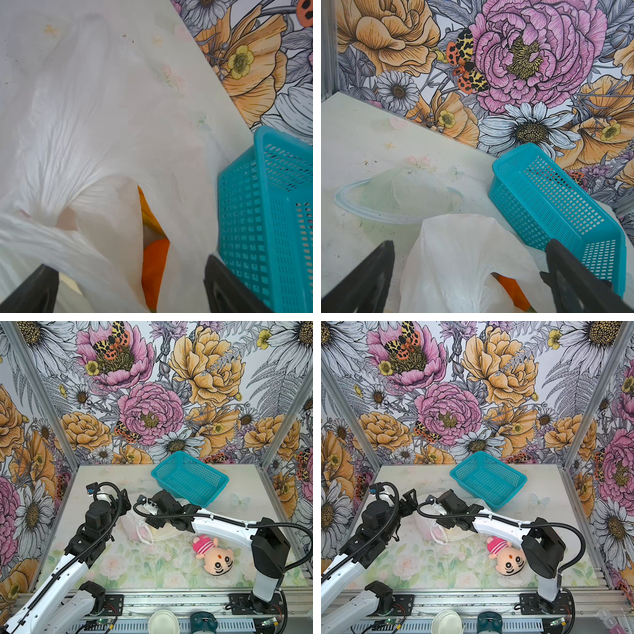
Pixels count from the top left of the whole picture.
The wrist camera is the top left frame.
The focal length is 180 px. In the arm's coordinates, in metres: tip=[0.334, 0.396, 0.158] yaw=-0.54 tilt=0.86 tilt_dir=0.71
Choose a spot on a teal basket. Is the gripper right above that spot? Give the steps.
Teal basket: pixel (292, 217)
Going straight down, the gripper lands at: (90, 246)
Error right in the image ≈ 0.414 m
Error up in the image ≈ 0.042 m
Image right, in the arm's axes = (cos(yaw), sin(yaw)) = (cos(-0.54), sin(-0.54)) = (0.858, -0.514)
Image up, in the arm's axes = (-sin(yaw), cos(yaw)) = (0.514, 0.858)
Move = error right × image right + error up × image up = 0.414 × (0.858, -0.514) + 0.042 × (0.514, 0.858) = (0.377, -0.177) m
Goal = tip + move = (0.334, 0.396) + (0.377, -0.177) = (0.711, 0.219) m
Length of the move = √(0.377² + (-0.177)²) = 0.416 m
Lined up (within 0.02 m)? 0.416 ≥ 0.02, so no
